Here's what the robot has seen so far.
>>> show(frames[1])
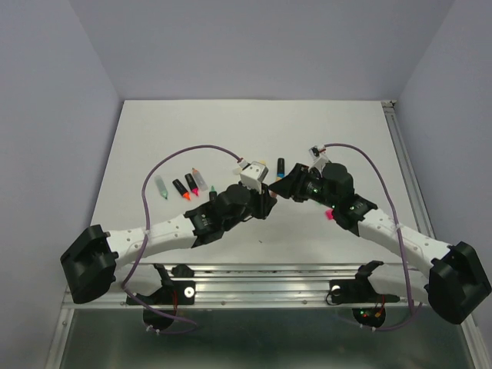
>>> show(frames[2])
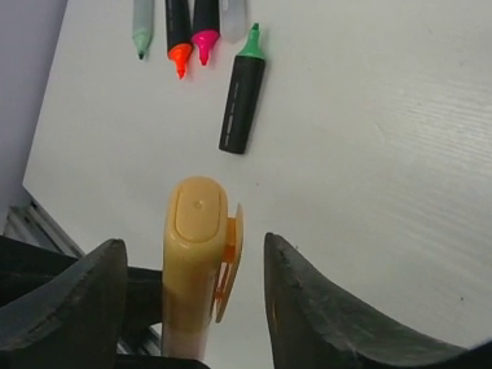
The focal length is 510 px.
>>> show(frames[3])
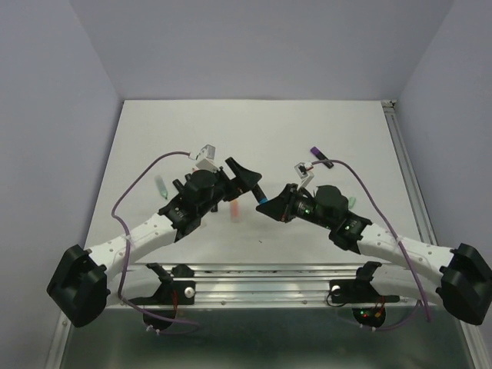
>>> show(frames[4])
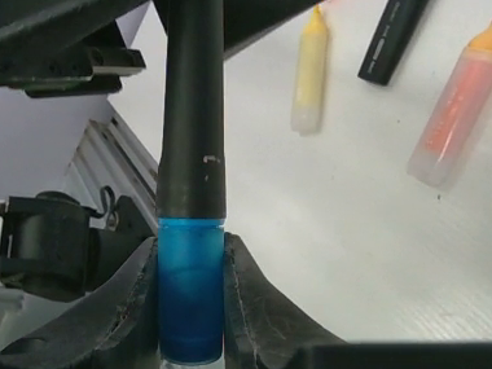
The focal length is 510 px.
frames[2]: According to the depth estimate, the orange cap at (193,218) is 5 inches from the camera.
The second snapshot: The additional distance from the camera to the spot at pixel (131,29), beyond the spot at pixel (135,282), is 15 inches.
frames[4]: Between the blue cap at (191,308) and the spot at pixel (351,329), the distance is 9 inches.
